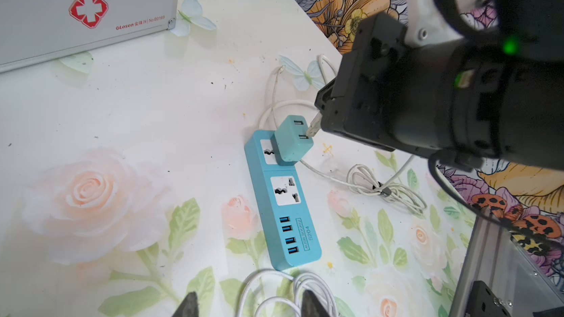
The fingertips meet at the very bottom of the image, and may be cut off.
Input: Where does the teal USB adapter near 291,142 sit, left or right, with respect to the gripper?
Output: I'd say right.
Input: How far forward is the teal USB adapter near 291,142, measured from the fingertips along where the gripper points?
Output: The teal USB adapter near 291,142: 185 mm.
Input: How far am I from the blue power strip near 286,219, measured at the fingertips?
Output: About 169 mm from the blue power strip near 286,219.
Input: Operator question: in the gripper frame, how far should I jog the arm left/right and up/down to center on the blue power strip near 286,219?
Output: The alignment correction needed for the blue power strip near 286,219 in gripper coordinates is 39 mm right and 69 mm down.
